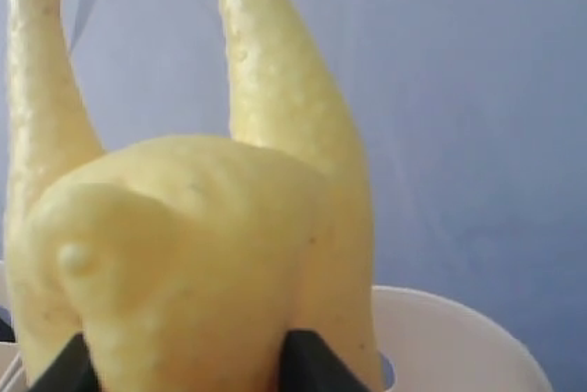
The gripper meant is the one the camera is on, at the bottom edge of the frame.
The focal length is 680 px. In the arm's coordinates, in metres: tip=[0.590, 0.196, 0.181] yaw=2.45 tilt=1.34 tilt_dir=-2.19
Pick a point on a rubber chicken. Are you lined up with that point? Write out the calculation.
Rubber chicken: pixel (183, 249)
Where the gripper would land if lowered vertically: (191, 380)
Gap right in the picture ≈ 0.006 m
Gap up in the picture ≈ 0.001 m
Picture right, in the arm's axes = (cos(yaw), sin(yaw)) = (cos(2.45), sin(2.45)) = (-0.770, 0.638)
Picture up, in the arm's axes = (-sin(yaw), cos(yaw)) = (-0.638, -0.770)
Move = gap right × picture right + gap up × picture up = 0.006 × (-0.770, 0.638) + 0.001 × (-0.638, -0.770) = (-0.005, 0.003) m
New position = tip + move = (0.590, 0.196) + (-0.005, 0.003) = (0.585, 0.199) m
Length of the move = √((-0.005)² + 0.003²) = 0.006 m
Lined up (within 0.02 m)? 0.006 < 0.02, so yes
